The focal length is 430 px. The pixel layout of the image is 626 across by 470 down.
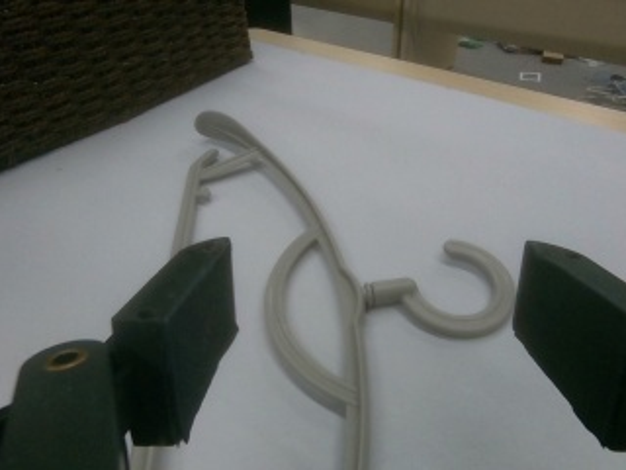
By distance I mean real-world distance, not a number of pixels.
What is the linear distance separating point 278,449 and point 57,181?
0.915 ft

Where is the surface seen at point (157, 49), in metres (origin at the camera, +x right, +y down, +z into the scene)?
(-0.149, -0.178, 0.416)

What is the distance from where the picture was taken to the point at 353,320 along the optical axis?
220 mm

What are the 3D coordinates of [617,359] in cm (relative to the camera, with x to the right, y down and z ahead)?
(5.2, 2.1, 6.9)

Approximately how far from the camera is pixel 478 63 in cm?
215.4

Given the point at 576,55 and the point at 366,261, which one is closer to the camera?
the point at 366,261

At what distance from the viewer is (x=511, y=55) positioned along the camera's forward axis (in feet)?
7.22

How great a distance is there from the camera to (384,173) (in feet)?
1.07

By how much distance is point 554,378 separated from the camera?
0.09 metres

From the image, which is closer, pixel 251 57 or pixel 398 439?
pixel 398 439

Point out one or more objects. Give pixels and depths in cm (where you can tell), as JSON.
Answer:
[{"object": "hanger", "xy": [321, 265]}, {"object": "basket", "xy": [69, 67], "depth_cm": 36.0}]

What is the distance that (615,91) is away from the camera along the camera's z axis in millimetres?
1827

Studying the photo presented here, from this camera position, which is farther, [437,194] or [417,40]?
[417,40]

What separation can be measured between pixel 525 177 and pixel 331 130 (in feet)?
0.55

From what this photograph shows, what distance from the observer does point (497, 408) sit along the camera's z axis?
0.603 feet

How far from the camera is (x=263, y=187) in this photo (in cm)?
32.0

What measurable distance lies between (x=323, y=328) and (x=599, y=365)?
158mm

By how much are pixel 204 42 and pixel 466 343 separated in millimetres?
404
